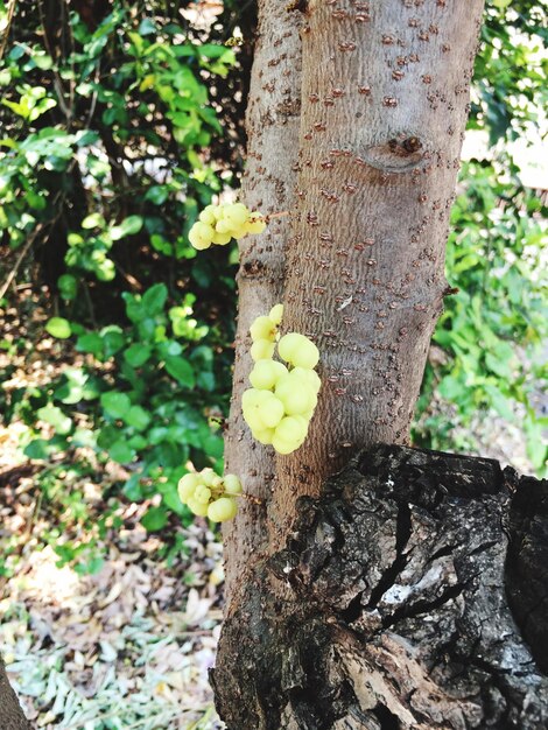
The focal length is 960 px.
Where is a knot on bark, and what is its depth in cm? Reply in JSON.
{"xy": [397, 153], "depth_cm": 62.7}
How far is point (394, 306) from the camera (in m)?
0.67
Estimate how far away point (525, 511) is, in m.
0.64
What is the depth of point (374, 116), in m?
0.63
